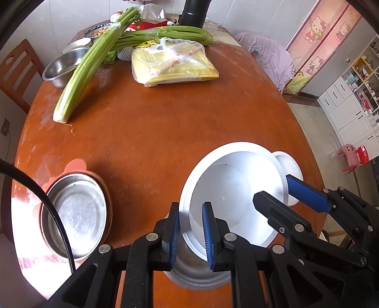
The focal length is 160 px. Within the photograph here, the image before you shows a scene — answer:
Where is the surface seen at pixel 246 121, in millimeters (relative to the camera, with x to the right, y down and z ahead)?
(142, -83, 365)

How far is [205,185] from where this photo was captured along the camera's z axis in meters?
0.15

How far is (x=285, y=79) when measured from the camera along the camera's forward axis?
999mm

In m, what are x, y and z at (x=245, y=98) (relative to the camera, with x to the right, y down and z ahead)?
(0.156, -0.161, 0.406)

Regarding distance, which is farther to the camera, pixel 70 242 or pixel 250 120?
pixel 250 120

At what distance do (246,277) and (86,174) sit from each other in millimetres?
252

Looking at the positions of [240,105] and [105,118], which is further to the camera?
[240,105]

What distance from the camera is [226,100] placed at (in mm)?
382

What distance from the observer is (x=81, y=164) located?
0.22 m

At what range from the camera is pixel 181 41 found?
0.39m

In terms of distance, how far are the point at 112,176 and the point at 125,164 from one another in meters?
0.03

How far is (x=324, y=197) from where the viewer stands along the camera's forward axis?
0.09 metres

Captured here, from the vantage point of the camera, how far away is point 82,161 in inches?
8.71

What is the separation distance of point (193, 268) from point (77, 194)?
0.23m

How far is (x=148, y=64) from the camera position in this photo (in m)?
0.31

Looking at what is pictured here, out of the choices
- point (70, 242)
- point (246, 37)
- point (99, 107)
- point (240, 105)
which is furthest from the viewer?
point (246, 37)

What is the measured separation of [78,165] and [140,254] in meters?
0.23

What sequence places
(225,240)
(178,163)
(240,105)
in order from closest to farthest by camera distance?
(225,240) → (178,163) → (240,105)

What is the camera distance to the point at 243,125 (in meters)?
0.36

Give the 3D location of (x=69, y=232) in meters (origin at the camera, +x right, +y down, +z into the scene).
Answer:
(-0.192, 0.118, 0.169)

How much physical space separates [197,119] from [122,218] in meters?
0.25

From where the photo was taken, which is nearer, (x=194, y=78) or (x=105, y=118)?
(x=105, y=118)

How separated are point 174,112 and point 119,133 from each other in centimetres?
12.7
